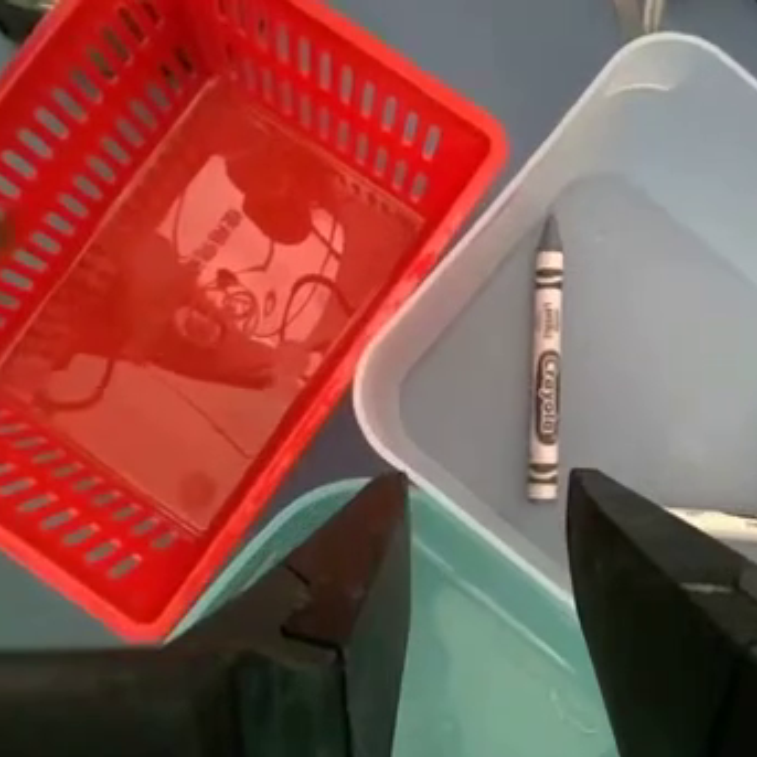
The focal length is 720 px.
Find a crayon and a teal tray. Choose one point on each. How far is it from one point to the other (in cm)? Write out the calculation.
Crayon: at (541, 488), depth ≈ 21.6 cm
Teal tray: at (502, 720), depth ≈ 21.7 cm
Difference across the image ≈ 7.2 cm
Depth difference = 21.7 − 21.6 = 0.1 cm
Total distance = √(difference across the image² + depth difference²) = √(7.2² + 0.1²) = 7.2 cm
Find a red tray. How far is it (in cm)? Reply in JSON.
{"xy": [232, 166], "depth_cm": 22.8}
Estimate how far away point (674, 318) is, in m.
0.228
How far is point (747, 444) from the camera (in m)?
0.226
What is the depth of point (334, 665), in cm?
5.7
